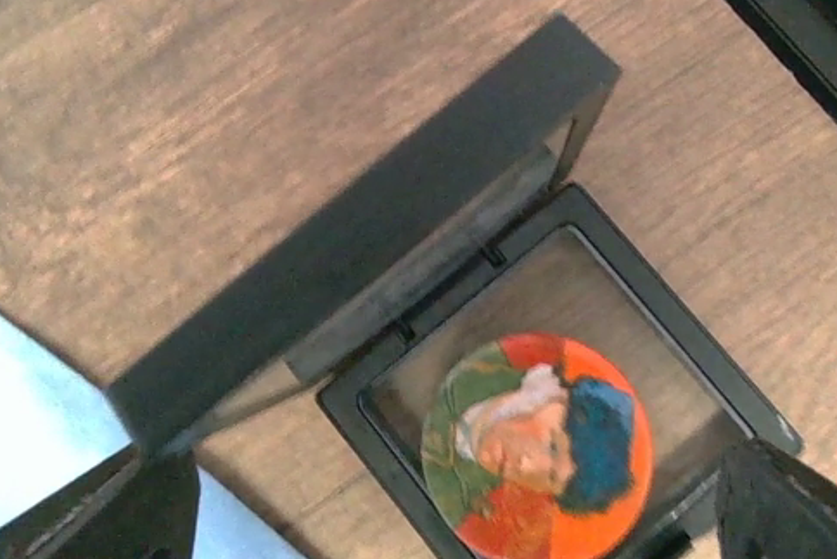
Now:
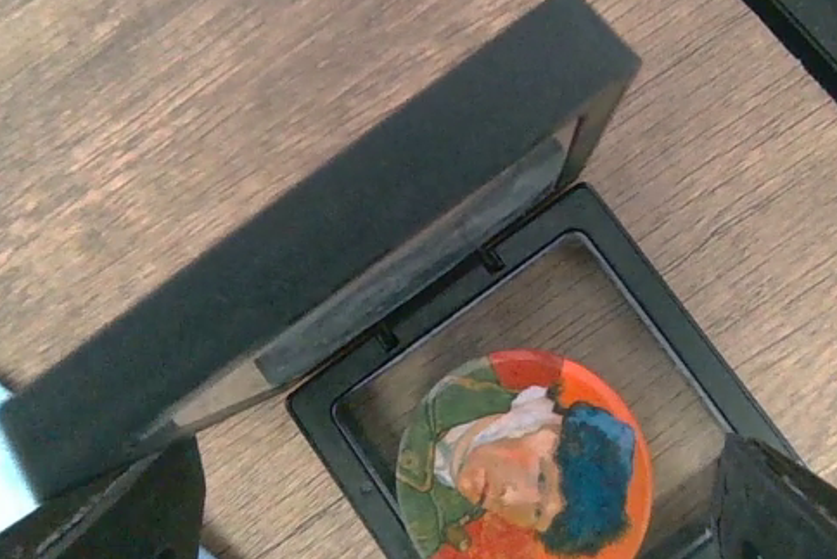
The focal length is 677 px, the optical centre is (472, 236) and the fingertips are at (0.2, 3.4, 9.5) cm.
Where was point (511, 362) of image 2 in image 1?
[518, 344]
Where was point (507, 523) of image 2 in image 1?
[525, 489]
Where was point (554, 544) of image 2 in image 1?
[568, 504]
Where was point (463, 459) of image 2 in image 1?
[481, 435]
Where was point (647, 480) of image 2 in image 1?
[647, 441]
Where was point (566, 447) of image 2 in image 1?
[573, 417]
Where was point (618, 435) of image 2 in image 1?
[619, 403]
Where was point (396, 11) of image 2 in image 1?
[430, 22]
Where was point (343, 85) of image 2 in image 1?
[380, 88]
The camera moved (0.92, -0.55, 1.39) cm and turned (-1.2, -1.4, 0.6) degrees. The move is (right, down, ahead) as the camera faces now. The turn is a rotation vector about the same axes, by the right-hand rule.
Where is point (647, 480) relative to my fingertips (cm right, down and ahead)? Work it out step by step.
In image 1: (647, 441)
Lens distortion: small
With the camera's turn undone = (647, 441) rotated by (1.2, 1.4, -0.6) degrees = (666, 425)
Parallax in y = 425 - 480 = -55 px
Pixels from centre = 425 - 236 = 189 px
Depth = (focal length * move down - pixels from centre * move ahead) / parallax = (677 * (-0.55) - 189 * 1.39) / (-55) = (-372.35 - 262.71) / (-55) = -635.06 / (-55) = 11.5 cm
Right of the camera = (x - centre x) * depth / focal length = (647 - 472) * 11.5 / 677 = 3.0 cm
Down from the camera = (y - centre y) * depth / focal length = (480 - 236) * 11.5 / 677 = 4.1 cm
From the fingertips = (right, down, depth) - fingertips = (3.0, 4.1, 11.5) - (0.2, 3.4, 9.5) = (2.8, 0.7, 2.0) cm
Between the fingers? no
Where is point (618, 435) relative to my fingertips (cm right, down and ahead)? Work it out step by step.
In image 1: (619, 403)
Lens distortion: small
With the camera's turn undone = (619, 403) rotated by (1.2, 1.4, -0.6) degrees = (637, 387)
Parallax in y = 387 - 435 = -48 px
Pixels from centre = 387 - 236 = 151 px
Depth = (focal length * move down - pixels from centre * move ahead) / parallax = (677 * (-0.55) - 151 * 1.39) / (-48) = (-372.35 - 209.89) / (-48) = -582.24 / (-48) = 12.1 cm
Right of the camera = (x - centre x) * depth / focal length = (618 - 472) * 12.1 / 677 = 2.6 cm
Down from the camera = (y - centre y) * depth / focal length = (435 - 236) * 12.1 / 677 = 3.6 cm
From the fingertips = (right, down, depth) - fingertips = (2.6, 3.6, 12.1) - (0.2, 3.4, 9.5) = (2.4, 0.2, 2.6) cm
Between the fingers? no
